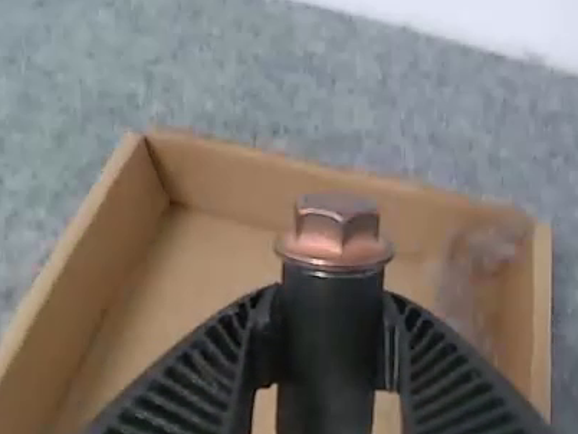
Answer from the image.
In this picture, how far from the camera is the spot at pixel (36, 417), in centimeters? 21.8 centimeters, roughly.
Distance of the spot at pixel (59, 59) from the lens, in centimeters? I'd say 32.1 centimeters.
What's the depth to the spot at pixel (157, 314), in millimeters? About 255 millimeters from the camera.
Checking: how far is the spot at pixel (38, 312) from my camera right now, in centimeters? I'd say 20.7 centimeters.
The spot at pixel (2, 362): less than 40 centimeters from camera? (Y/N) Y
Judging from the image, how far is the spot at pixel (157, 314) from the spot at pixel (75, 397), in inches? The distance is about 1.5 inches.
